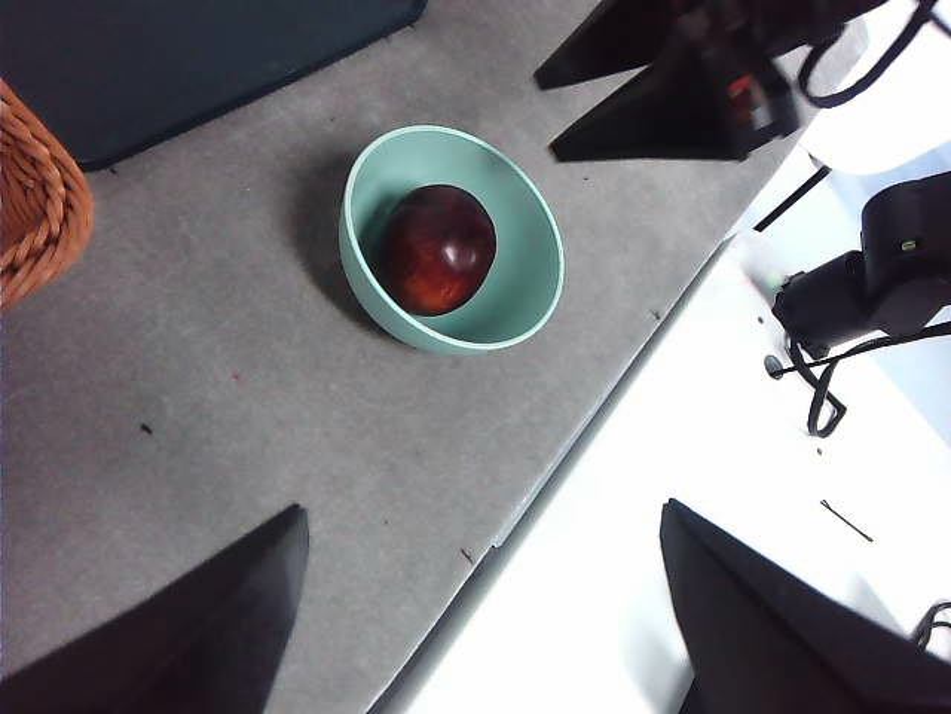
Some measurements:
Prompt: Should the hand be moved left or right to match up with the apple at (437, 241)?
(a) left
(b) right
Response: (a) left

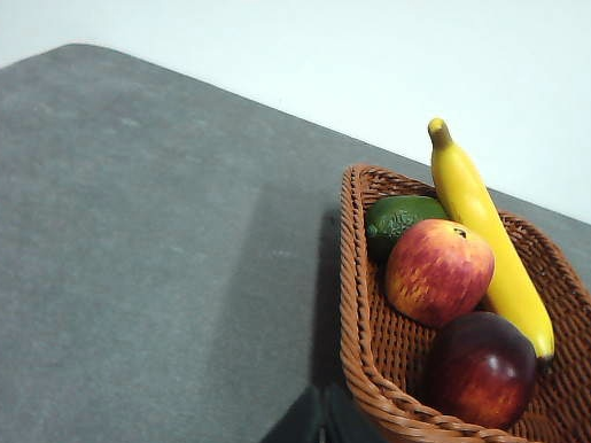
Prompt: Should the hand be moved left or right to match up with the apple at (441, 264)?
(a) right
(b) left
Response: (a) right

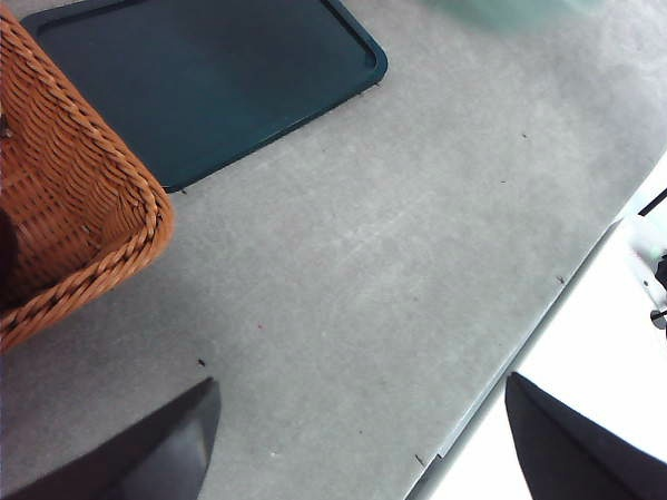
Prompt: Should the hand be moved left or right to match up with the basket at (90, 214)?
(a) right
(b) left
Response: (b) left

